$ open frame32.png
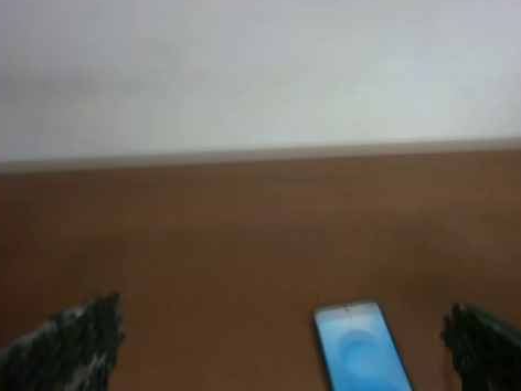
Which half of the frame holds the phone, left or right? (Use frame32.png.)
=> Right
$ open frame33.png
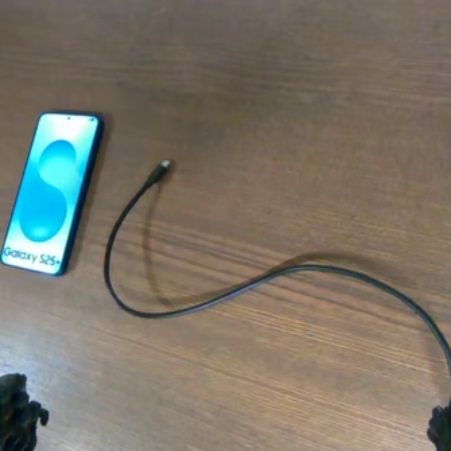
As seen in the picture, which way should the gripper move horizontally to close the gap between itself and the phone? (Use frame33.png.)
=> Left
